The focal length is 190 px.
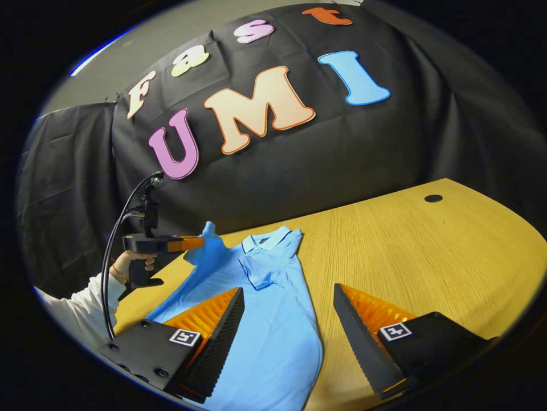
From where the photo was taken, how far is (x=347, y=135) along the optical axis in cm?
50.3

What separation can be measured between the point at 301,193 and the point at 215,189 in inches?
13.15

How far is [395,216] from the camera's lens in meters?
0.384

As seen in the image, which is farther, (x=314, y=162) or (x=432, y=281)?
(x=314, y=162)

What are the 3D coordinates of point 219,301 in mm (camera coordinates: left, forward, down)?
(42, 114, 80)

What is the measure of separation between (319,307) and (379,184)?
1.614 feet

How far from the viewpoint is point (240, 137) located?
597 millimetres

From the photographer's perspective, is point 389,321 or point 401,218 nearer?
point 389,321

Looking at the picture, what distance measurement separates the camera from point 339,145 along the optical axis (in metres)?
0.524

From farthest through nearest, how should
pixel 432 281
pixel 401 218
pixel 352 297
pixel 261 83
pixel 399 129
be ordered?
1. pixel 261 83
2. pixel 399 129
3. pixel 401 218
4. pixel 432 281
5. pixel 352 297

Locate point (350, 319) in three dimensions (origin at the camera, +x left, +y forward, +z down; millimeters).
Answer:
(-48, 87, 82)

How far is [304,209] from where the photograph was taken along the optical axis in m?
0.642

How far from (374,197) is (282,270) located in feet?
1.407

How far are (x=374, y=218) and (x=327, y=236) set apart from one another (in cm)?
13.7

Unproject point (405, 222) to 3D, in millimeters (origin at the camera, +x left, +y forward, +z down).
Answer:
(-301, 338, 44)

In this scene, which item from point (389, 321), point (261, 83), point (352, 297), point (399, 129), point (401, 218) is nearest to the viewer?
point (389, 321)

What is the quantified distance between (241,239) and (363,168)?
1.648ft

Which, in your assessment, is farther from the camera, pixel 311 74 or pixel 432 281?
pixel 311 74

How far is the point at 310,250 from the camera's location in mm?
399

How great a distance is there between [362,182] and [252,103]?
48.9 cm

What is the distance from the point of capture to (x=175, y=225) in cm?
79.9

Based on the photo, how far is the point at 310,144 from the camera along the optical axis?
0.550m

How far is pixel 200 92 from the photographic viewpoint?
1.866 feet
